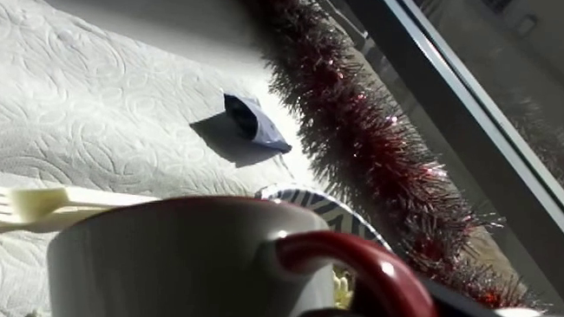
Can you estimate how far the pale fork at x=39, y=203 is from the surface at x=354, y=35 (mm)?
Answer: around 602 millimeters
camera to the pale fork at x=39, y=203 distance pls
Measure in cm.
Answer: around 34.7 centimeters
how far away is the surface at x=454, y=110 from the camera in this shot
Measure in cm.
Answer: around 77.9 centimeters
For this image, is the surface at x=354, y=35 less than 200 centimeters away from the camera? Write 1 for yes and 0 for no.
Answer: 1
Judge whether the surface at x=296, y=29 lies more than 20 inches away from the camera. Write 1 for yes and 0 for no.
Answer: 1
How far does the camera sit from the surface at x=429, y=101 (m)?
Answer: around 0.798 meters
